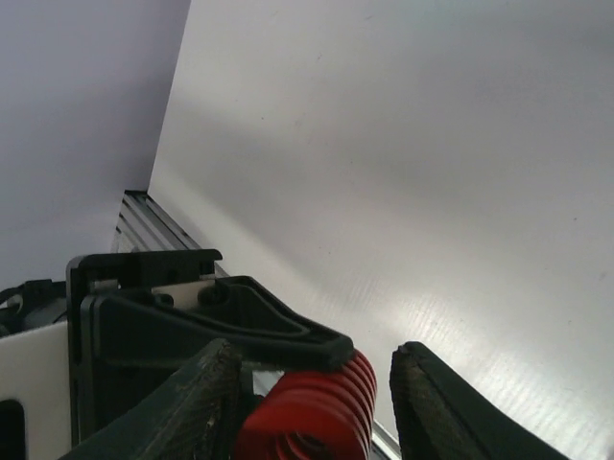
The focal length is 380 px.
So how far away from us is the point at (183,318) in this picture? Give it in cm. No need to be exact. Maybe 12cm.
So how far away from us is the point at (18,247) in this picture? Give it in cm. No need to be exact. Maybe 59cm.
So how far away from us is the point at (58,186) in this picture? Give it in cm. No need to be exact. Maybe 58cm.
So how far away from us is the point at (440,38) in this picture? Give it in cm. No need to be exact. Maybe 30cm.
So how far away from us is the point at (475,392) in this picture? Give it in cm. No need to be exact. Maybe 6cm.
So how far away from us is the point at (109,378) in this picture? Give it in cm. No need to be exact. Maybe 13cm.
